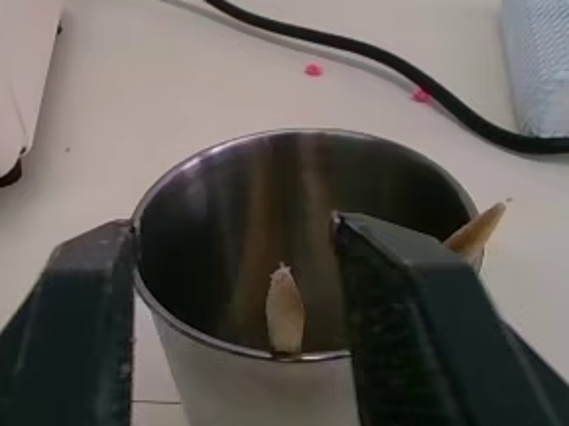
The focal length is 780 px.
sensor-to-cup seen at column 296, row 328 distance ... 17.6 centimeters.
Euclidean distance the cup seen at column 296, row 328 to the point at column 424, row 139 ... 15.8 centimeters.
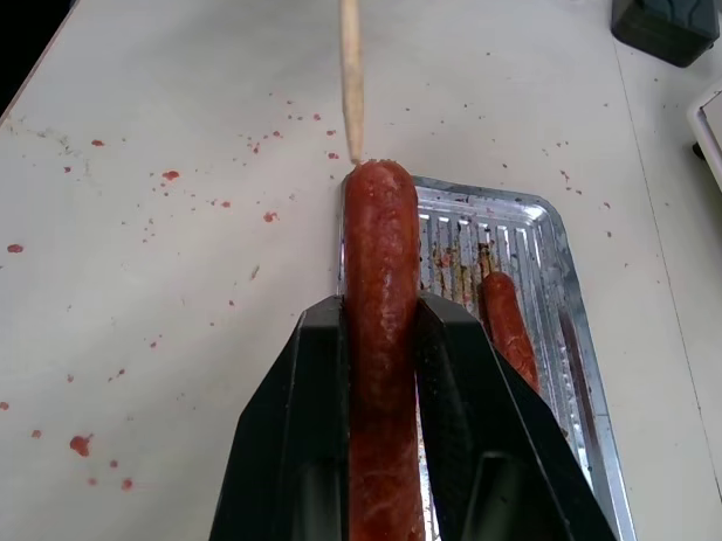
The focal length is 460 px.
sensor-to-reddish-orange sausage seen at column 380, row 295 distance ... 8.9 centimeters.
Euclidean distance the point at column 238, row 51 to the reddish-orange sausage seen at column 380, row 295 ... 26.8 centimeters.
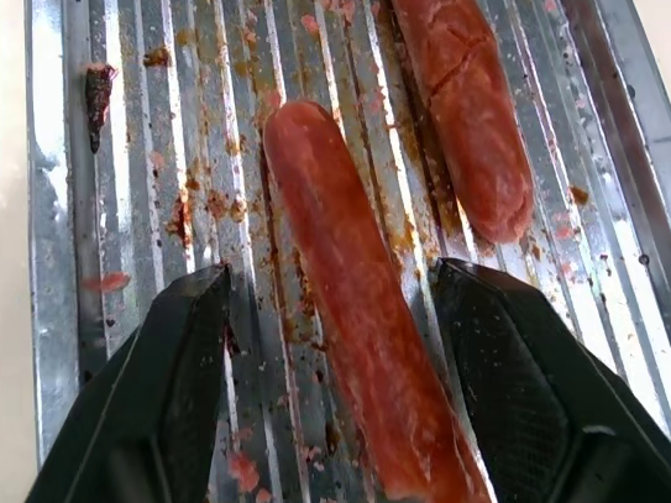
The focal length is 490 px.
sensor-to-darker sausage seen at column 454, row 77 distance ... 11.1 centimeters.
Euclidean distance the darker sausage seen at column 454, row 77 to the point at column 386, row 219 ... 3.6 centimeters.
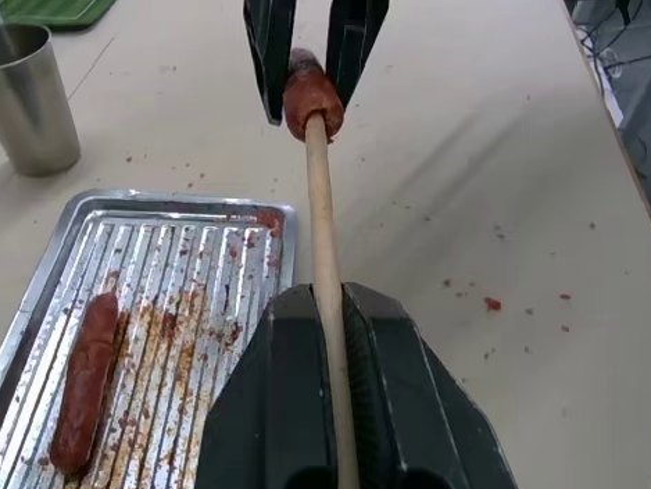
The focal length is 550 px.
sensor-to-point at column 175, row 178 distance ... 36.4 centimeters.
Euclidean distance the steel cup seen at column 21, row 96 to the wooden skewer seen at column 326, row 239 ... 30.7 centimeters.
